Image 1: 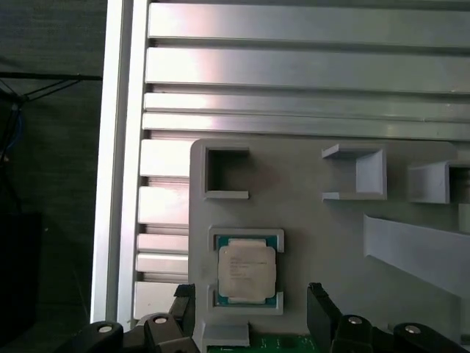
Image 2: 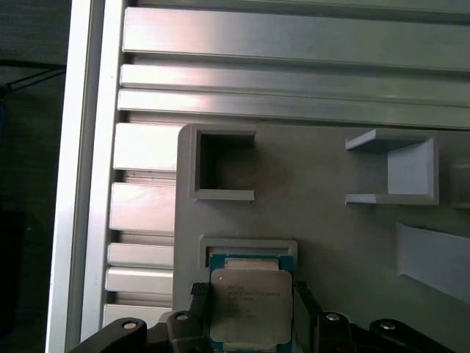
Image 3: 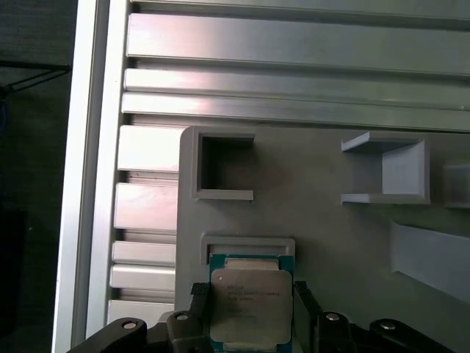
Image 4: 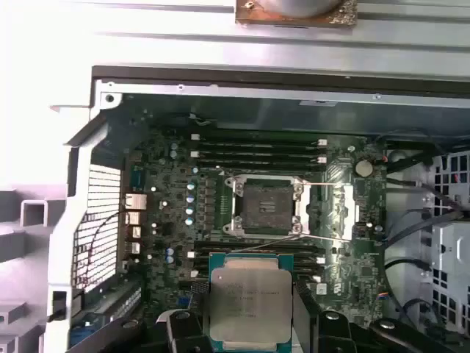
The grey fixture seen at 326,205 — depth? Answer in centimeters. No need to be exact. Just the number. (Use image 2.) 18
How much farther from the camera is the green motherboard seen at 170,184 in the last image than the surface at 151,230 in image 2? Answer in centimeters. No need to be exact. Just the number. 20
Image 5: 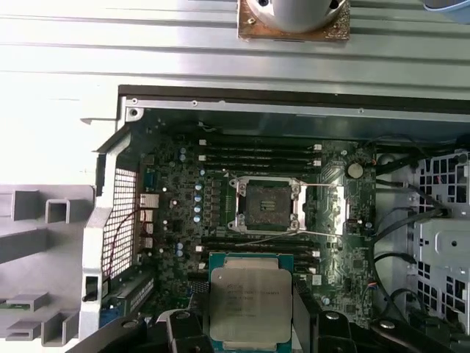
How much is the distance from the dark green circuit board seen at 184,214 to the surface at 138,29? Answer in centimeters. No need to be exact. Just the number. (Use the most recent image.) 27
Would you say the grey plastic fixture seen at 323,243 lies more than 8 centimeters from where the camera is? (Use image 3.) yes
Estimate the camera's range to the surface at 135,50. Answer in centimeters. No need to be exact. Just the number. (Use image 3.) 20
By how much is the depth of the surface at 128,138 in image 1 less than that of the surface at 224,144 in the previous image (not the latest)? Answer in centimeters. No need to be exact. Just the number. 14
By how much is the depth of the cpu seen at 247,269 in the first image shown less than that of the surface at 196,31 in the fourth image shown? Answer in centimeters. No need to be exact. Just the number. 20
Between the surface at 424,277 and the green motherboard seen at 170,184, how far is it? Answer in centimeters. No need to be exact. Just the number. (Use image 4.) 36
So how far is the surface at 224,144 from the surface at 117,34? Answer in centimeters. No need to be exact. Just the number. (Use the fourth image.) 23
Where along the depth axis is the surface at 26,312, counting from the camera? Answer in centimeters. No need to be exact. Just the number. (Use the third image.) 102
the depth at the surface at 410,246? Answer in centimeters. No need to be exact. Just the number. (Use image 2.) 17
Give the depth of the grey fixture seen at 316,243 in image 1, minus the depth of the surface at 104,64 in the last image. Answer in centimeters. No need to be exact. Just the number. -18
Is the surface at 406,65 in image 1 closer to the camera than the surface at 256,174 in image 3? no
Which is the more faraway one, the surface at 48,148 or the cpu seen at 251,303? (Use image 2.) surface at 48,148
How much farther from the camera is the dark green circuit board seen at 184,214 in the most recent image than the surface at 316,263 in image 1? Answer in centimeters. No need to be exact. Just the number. 15
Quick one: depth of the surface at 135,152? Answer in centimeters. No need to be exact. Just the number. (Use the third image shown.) 20
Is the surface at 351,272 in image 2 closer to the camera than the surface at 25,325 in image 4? yes
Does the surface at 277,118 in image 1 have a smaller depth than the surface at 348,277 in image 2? no
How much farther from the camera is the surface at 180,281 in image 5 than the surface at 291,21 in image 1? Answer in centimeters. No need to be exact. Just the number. 13
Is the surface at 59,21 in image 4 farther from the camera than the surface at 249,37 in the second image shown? yes
